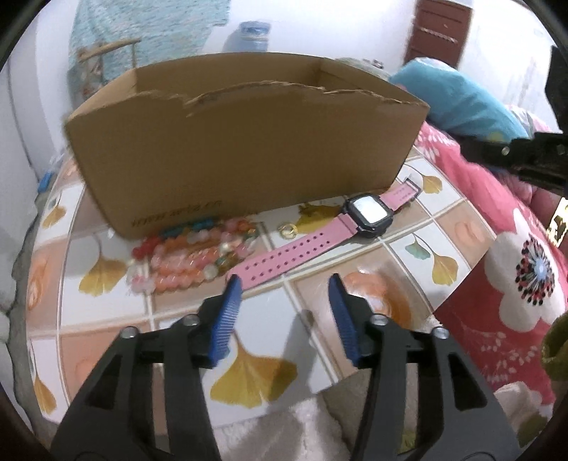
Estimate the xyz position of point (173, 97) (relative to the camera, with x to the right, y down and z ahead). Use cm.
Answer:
(-5.5, -6.4, 8.3)

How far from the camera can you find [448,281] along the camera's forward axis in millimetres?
165

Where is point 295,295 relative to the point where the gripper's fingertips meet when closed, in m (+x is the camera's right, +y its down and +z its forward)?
(0.006, 0.010, 0.010)

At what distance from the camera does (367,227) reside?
0.173 meters

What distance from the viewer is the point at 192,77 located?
235 mm

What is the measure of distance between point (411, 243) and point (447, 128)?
41.9cm

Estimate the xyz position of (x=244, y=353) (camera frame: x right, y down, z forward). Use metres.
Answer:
(-0.024, 0.073, 0.111)

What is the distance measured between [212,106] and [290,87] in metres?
0.045

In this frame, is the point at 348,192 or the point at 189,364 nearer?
the point at 189,364

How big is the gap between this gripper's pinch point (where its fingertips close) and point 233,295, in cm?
3.6

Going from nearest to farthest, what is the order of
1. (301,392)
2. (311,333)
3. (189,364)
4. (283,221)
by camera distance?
(189,364)
(301,392)
(311,333)
(283,221)

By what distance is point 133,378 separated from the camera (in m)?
0.047

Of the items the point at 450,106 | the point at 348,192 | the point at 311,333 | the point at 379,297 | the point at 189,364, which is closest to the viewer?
the point at 189,364

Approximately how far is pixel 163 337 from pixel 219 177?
10.3cm

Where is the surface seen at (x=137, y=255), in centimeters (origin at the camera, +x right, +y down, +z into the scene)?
(-11.2, 2.1, 13.8)

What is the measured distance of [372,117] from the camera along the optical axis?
0.482 feet

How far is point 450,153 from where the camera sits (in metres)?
0.322

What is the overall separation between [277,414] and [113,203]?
163mm

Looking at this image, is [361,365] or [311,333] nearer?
[361,365]

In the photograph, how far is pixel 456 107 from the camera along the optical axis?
334mm

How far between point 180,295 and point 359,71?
1.099 ft

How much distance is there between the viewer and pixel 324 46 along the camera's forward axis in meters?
1.456

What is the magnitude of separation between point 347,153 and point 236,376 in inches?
7.05

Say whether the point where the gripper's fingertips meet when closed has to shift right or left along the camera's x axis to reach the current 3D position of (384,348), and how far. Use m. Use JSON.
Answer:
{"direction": "right", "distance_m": 0.035}

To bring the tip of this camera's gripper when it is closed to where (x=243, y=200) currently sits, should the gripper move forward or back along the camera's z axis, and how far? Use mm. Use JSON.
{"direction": "forward", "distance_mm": 34}

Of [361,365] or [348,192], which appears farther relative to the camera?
[348,192]

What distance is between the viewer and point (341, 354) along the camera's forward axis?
11.8cm
